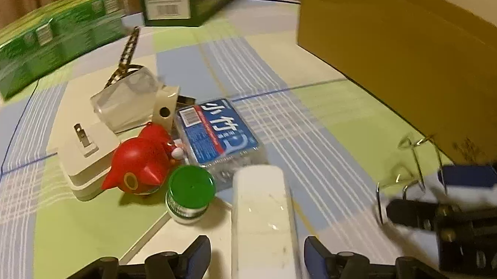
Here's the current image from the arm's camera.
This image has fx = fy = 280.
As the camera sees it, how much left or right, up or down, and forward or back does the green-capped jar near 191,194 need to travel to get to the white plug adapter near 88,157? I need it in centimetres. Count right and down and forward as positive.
-9.9, -2.7, +2.9
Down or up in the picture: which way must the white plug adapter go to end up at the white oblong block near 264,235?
down
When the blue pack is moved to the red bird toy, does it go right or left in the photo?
left
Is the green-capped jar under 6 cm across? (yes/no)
Yes
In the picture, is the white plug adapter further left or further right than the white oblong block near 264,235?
left
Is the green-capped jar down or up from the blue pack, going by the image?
down
